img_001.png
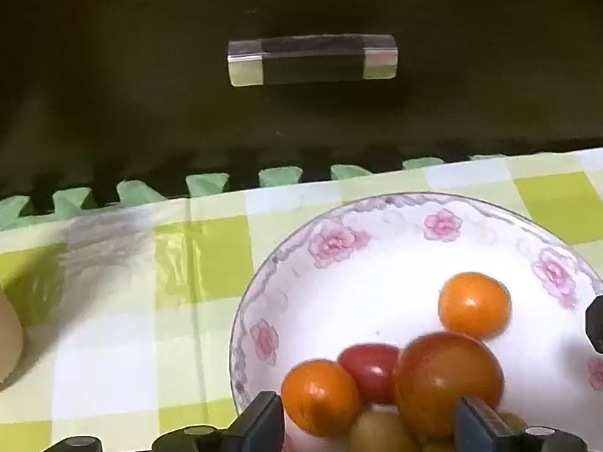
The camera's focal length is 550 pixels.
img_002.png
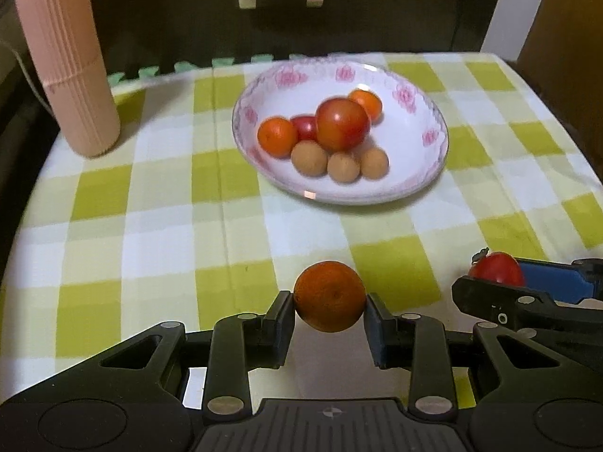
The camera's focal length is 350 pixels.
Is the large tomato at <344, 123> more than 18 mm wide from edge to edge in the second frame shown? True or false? True
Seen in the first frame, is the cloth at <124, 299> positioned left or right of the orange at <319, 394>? Left
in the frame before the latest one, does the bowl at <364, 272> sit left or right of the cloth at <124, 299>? Right
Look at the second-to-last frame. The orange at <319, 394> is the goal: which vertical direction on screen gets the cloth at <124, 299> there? Down
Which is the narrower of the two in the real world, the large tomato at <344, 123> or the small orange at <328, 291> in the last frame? The small orange
